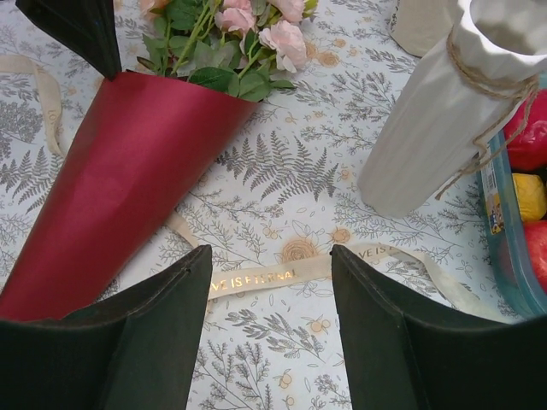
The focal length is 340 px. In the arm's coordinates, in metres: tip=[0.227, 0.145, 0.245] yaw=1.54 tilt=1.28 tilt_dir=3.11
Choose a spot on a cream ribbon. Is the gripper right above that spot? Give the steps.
Cream ribbon: pixel (231, 282)
Spot straight below the gripper: (274, 310)
Error right in the image ≈ -0.048 m
Error up in the image ≈ 0.030 m
Image right, in the arm's axes = (cos(yaw), sin(yaw)) = (cos(1.54), sin(1.54)) = (0.031, 1.000)
Image up, in the arm's axes = (-sin(yaw), cos(yaw)) = (-1.000, 0.031)
Move = error right · image right + error up · image up = -0.048 · (0.031, 1.000) + 0.030 · (-1.000, 0.031) = (-0.031, -0.047) m
New position = tip + move = (0.227, 0.145) + (-0.031, -0.047) = (0.196, 0.098) m
Length of the move = √((-0.031)² + (-0.047)²) = 0.056 m
Lined up (within 0.02 m)? 0.056 ≥ 0.02, so no
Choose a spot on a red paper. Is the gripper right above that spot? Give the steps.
Red paper: pixel (152, 131)
Spot straight below the gripper: (274, 310)
Error right in the image ≈ -0.119 m
Error up in the image ≈ 0.155 m
Image right, in the arm's axes = (cos(yaw), sin(yaw)) = (cos(1.54), sin(1.54)) = (0.031, 1.000)
Image up, in the arm's axes = (-sin(yaw), cos(yaw)) = (-1.000, 0.031)
Move = error right · image right + error up · image up = -0.119 · (0.031, 1.000) + 0.155 · (-1.000, 0.031) = (-0.159, -0.114) m
New position = tip + move = (0.227, 0.145) + (-0.159, -0.114) = (0.068, 0.031) m
Length of the move = √((-0.159)² + (-0.114)²) = 0.196 m
Lined up (within 0.02 m)? 0.196 ≥ 0.02, so no
